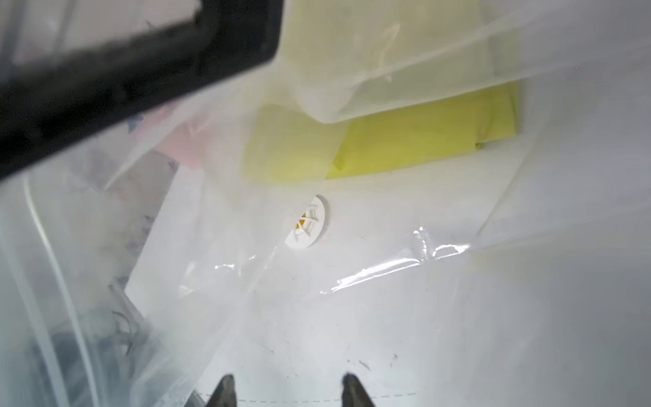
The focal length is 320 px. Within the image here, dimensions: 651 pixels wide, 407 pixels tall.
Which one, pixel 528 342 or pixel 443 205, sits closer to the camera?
pixel 528 342

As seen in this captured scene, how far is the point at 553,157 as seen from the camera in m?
0.22

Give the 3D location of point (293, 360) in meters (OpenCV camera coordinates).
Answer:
(-0.029, 0.128, 0.272)

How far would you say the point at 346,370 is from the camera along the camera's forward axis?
0.24 m

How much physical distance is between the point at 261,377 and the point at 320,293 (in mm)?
94

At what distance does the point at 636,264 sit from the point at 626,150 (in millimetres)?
60

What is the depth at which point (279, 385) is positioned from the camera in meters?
0.27

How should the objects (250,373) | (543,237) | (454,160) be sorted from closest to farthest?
1. (543,237)
2. (454,160)
3. (250,373)

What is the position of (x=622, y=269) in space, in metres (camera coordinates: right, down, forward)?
(0.149, 0.032, 0.184)

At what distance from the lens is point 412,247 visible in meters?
0.25

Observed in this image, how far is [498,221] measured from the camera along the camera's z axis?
224 millimetres

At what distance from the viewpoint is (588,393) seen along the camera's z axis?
0.17 meters

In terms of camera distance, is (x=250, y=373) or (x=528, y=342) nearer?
(x=528, y=342)

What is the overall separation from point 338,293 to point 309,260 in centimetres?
4.6

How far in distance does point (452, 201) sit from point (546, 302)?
8.0 centimetres

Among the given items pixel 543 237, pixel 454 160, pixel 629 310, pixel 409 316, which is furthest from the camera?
pixel 454 160

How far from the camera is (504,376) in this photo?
0.19 meters

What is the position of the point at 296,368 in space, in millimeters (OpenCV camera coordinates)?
(-26, 132, 267)

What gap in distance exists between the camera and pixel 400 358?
0.23 m

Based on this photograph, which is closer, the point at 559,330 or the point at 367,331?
the point at 559,330

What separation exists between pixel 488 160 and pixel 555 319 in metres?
0.10

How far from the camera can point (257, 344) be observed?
11.91 inches

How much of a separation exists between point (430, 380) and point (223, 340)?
21.8cm
